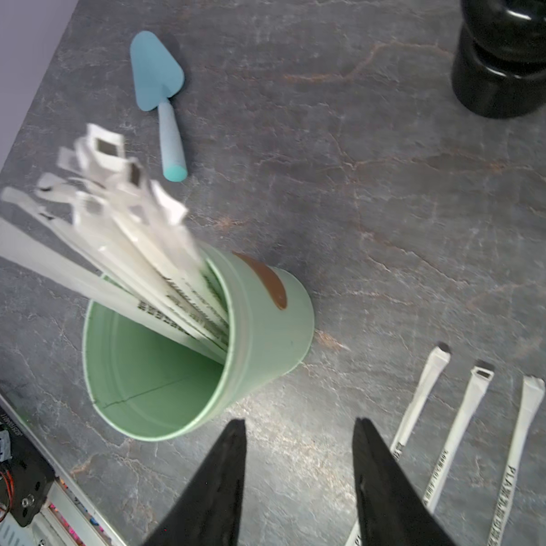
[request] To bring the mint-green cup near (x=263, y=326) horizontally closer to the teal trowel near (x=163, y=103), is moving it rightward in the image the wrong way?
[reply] Yes
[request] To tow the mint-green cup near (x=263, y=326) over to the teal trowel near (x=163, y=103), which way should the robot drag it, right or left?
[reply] Left
